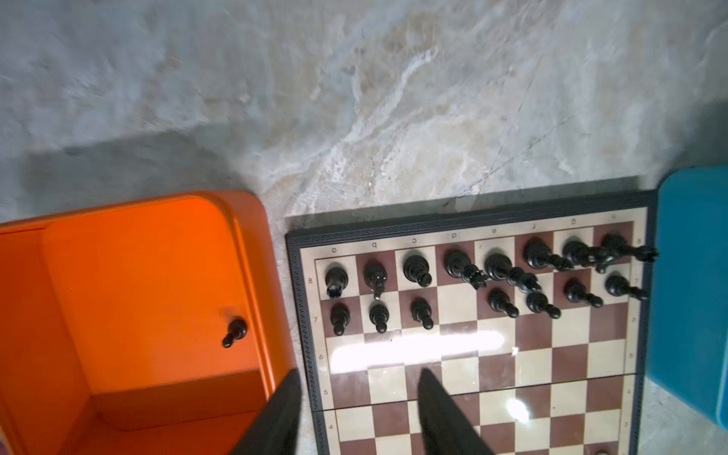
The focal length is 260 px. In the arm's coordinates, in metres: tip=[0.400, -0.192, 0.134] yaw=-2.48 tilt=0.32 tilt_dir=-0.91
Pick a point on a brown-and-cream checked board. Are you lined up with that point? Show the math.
Brown-and-cream checked board: pixel (542, 380)
Going straight down, the gripper lands at: (356, 282)
Error right in the image ≈ 0.160 m
Error up in the image ≈ -0.083 m
Image right, in the arm's axes = (cos(yaw), sin(yaw)) = (cos(-2.48), sin(-2.48)) = (-0.789, -0.614)
Image up, in the arm's axes = (-sin(yaw), cos(yaw)) = (0.614, -0.789)
Move = error right * image right + error up * image up = 0.160 * (-0.789, -0.614) + (-0.083) * (0.614, -0.789) = (-0.177, -0.033) m
Target = tip + move = (0.400, -0.192) + (-0.177, -0.033) = (0.223, -0.225) m
Distance to move = sqrt((-0.177)^2 + (-0.033)^2) = 0.180 m
Lined up (within 0.02 m)? 0.180 >= 0.02, so no
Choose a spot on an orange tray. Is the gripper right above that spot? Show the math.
Orange tray: pixel (127, 283)
Going straight down, the gripper lands at: (356, 282)
Error right in the image ≈ -0.188 m
Error up in the image ≈ -0.004 m
Image right, in the arm's axes = (cos(yaw), sin(yaw)) = (cos(-2.48), sin(-2.48)) = (-0.789, -0.614)
Image up, in the arm's axes = (-sin(yaw), cos(yaw)) = (0.614, -0.789)
Move = error right * image right + error up * image up = -0.188 * (-0.789, -0.614) + (-0.004) * (0.614, -0.789) = (0.146, 0.119) m
Target = tip + move = (0.400, -0.192) + (0.146, 0.119) = (0.546, -0.073) m
Distance to move = sqrt(0.146^2 + 0.119^2) = 0.188 m
Lined up (within 0.02 m)? 0.188 >= 0.02, so no
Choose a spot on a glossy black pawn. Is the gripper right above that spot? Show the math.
Glossy black pawn: pixel (575, 289)
Going straight down, the gripper lands at: (356, 282)
Error right in the image ≈ 0.172 m
Error up in the image ≈ -0.004 m
Image right, in the arm's axes = (cos(yaw), sin(yaw)) = (cos(-2.48), sin(-2.48)) = (-0.789, -0.614)
Image up, in the arm's axes = (-sin(yaw), cos(yaw)) = (0.614, -0.789)
Move = error right * image right + error up * image up = 0.172 * (-0.789, -0.614) + (-0.004) * (0.614, -0.789) = (-0.138, -0.102) m
Target = tip + move = (0.400, -0.192) + (-0.138, -0.102) = (0.262, -0.294) m
Distance to move = sqrt((-0.138)^2 + (-0.102)^2) = 0.172 m
Lined up (within 0.02 m)? 0.172 >= 0.02, so no
